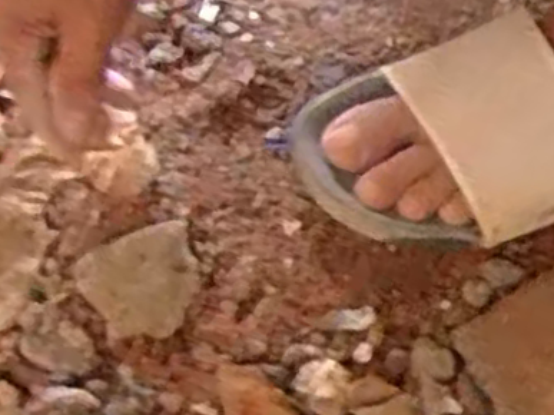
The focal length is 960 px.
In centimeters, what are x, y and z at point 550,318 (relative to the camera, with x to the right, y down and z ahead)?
(13.0, 5.3, 44.9)

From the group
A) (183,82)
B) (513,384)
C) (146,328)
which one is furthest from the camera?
(183,82)

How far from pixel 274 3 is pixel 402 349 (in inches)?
8.49

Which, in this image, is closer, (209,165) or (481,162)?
(481,162)

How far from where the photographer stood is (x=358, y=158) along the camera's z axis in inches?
18.64

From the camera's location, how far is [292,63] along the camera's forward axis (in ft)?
1.736

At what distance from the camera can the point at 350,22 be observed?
0.541 meters

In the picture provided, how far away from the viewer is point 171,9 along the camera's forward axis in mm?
549

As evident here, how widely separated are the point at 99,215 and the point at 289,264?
10.5 cm

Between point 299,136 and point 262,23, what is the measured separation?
0.306ft

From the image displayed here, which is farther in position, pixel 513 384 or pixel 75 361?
pixel 75 361

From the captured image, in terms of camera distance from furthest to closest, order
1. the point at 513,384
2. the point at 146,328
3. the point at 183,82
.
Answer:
the point at 183,82, the point at 146,328, the point at 513,384

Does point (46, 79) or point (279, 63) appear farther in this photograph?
point (279, 63)

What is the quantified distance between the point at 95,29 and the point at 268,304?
0.154 metres

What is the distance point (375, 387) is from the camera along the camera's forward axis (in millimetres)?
433

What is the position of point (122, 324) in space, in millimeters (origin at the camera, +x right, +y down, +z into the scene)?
(-77, 58, 484)

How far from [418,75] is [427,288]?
0.345 feet

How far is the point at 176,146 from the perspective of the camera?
20.13 inches

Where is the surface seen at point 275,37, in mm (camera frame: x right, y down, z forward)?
(-1, -94, 536)

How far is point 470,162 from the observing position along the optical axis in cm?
44.4

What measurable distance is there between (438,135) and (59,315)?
0.695 feet

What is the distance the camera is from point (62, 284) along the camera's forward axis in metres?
0.499

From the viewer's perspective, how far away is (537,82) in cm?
44.3
